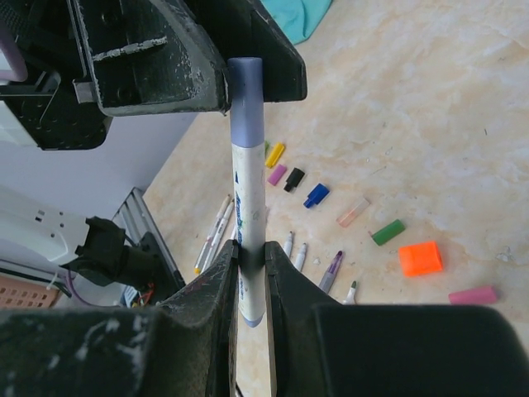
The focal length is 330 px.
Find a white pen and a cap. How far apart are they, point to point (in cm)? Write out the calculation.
White pen: pixel (300, 258), depth ≈ 37.1 cm
Cap: pixel (296, 175), depth ≈ 42.7 cm
Gap in the image plane ≈ 9.9 cm
Depth gap = 42.7 − 37.1 = 5.6 cm
Straight-line distance = √(gap in the image plane² + depth gap²) = √(9.9² + 5.6²) = 11.4 cm
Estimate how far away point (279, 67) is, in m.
0.109
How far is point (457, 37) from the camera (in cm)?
36.1
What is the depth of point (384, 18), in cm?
45.6
